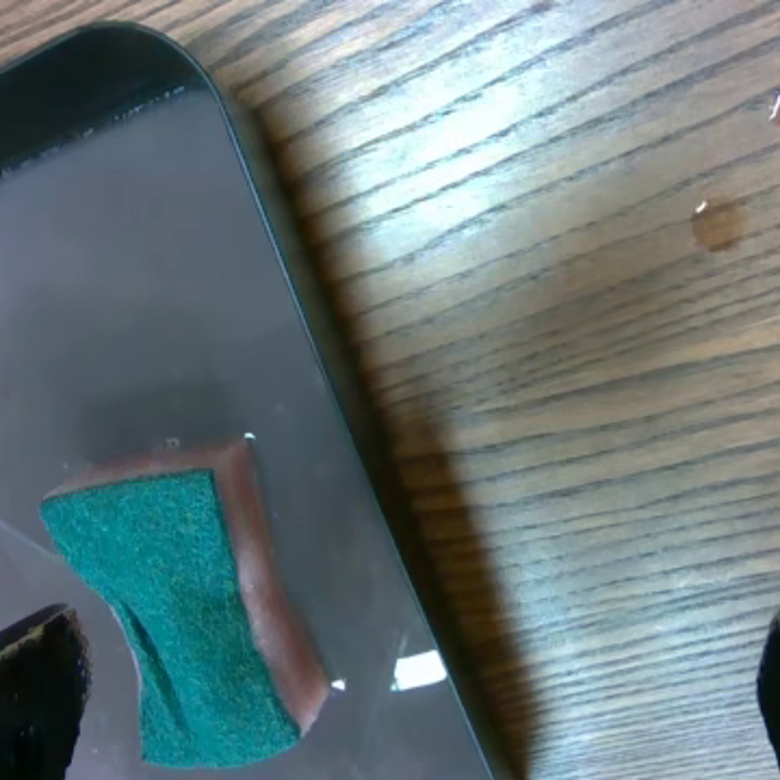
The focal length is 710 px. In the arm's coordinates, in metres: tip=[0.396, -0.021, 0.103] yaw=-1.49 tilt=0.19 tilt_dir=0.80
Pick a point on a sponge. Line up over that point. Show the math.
Sponge: at (154, 523)
Where the gripper would land: (471, 404)
Error right in the picture ≈ -0.084 m
Error up in the picture ≈ -0.029 m
Picture right, in the arm's axes = (cos(yaw), sin(yaw)) = (cos(-1.49), sin(-1.49)) = (0.081, -0.997)
Picture up, in the arm's axes = (-sin(yaw), cos(yaw)) = (0.997, 0.081)
Move = error right × picture right + error up × picture up = -0.084 × (0.081, -0.997) + (-0.029) × (0.997, 0.081) = (-0.036, 0.081) m
Goal = tip + move = (0.396, -0.021) + (-0.036, 0.081) = (0.360, 0.060) m
Distance to move = √((-0.036)² + 0.081²) = 0.089 m
Lined up to begin with (within 0.02 m)? 0.089 ≥ 0.02, so no
